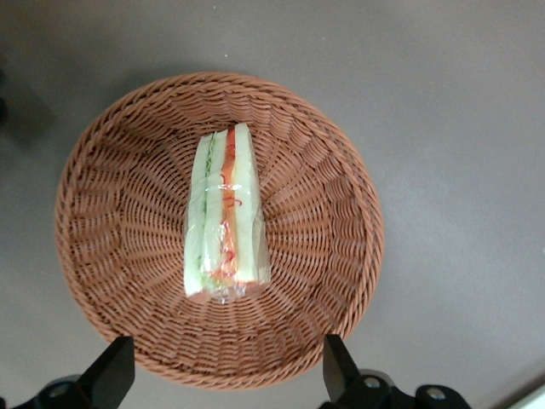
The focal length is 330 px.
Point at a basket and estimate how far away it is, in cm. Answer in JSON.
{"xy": [120, 209], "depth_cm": 33.2}
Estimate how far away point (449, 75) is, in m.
0.30
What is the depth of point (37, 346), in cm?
38.8
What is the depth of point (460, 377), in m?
0.37
